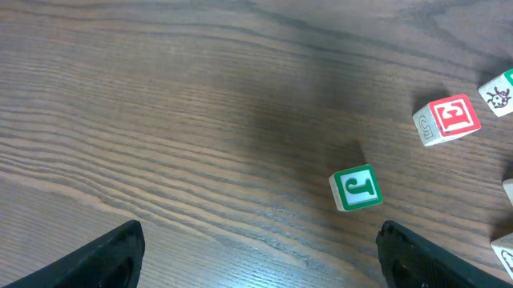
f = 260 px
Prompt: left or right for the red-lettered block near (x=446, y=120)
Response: right

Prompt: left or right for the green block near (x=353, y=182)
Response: right

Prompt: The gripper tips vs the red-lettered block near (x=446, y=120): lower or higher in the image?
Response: lower

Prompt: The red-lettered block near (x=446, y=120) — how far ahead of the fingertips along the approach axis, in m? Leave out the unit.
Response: 0.116

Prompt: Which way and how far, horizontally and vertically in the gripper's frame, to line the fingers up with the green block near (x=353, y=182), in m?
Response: 0.073 to the right, 0.041 down

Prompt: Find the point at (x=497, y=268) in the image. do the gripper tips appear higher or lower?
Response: higher

